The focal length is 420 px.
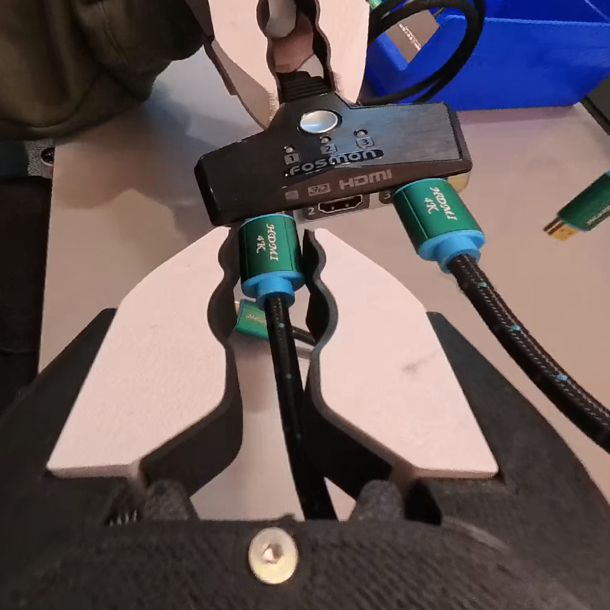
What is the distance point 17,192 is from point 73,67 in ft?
0.342

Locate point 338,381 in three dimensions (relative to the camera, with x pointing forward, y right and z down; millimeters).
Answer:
(80, 6, 13)

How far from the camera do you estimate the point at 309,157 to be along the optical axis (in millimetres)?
145

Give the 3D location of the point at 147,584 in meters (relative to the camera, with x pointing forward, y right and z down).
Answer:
(0.050, -0.018, 0.031)

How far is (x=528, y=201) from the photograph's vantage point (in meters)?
0.399

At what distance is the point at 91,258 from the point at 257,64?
0.530ft

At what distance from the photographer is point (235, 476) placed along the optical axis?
0.746 ft

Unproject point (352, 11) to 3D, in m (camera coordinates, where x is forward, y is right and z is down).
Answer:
(0.177, 0.021, -0.133)

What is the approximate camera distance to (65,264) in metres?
0.250

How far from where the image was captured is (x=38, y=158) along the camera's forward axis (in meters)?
0.318

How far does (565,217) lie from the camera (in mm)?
165

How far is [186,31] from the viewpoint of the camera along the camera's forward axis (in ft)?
0.846

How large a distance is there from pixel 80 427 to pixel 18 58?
294mm

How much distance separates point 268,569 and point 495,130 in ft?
1.602

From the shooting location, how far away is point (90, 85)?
0.888 feet

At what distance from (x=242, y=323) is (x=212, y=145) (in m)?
0.168

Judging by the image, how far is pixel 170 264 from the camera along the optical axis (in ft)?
0.349
